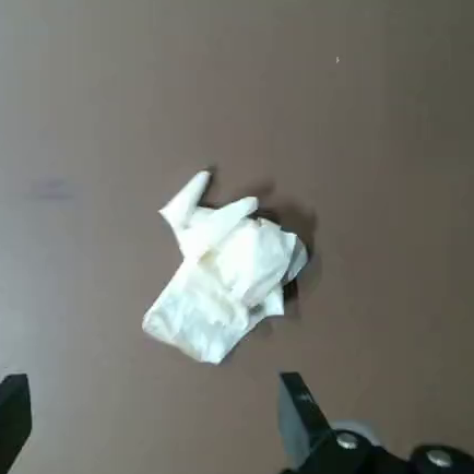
[request] Looking down the gripper's axis, how far ahead of the tips is the gloves located at x=225, y=265? Answer in cm. Leave out the unit.
[reply] 22
[request] Sighting down the gripper, is the gloves located at x=225, y=265 within 3 cm of that line? Write 1 for yes and 0 for no.
[reply] 0
